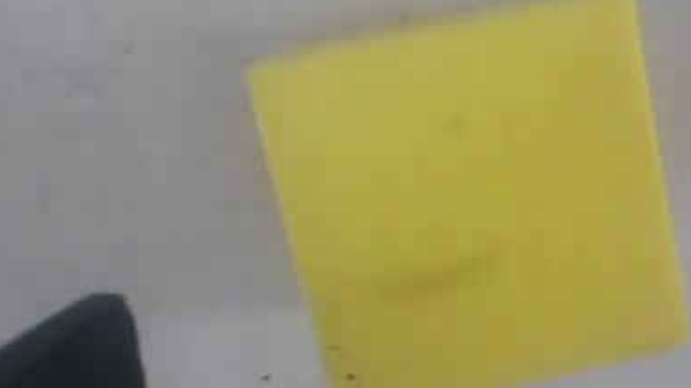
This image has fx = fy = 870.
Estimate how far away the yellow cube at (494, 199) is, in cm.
13.4
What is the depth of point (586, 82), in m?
0.133
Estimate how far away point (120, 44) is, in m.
0.183
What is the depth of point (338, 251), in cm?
13.2
